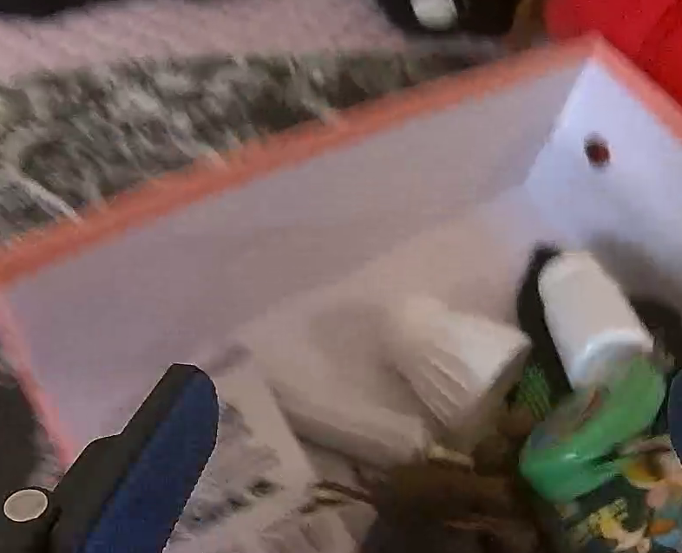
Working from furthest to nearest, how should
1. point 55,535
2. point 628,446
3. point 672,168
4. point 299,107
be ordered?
point 299,107
point 672,168
point 628,446
point 55,535

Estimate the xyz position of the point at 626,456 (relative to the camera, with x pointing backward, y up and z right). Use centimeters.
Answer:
(-23.3, -9.0, 12.9)

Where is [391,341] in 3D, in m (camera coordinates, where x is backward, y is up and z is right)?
(-0.334, -0.038, 0.029)

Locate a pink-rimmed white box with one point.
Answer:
[292, 159]

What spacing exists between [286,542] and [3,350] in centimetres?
20.3

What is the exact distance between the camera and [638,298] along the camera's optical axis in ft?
1.25

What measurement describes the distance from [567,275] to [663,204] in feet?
0.32

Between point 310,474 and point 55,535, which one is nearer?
point 55,535

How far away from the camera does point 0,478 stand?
10.39 inches

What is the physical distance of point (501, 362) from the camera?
30.0 cm

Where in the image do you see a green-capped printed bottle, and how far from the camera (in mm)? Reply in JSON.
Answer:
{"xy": [592, 440], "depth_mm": 235}

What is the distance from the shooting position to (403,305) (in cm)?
34.6

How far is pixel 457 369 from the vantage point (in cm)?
30.8

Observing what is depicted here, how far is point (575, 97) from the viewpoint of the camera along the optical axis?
363 millimetres

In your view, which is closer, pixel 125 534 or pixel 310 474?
pixel 125 534

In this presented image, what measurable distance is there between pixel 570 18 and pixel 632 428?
330 mm

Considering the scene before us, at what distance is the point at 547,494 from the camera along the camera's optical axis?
24.8 cm

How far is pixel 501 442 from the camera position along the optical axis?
0.29m

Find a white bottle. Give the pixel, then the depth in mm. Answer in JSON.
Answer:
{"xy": [592, 310], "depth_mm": 291}

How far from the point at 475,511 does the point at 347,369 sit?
11.0 cm
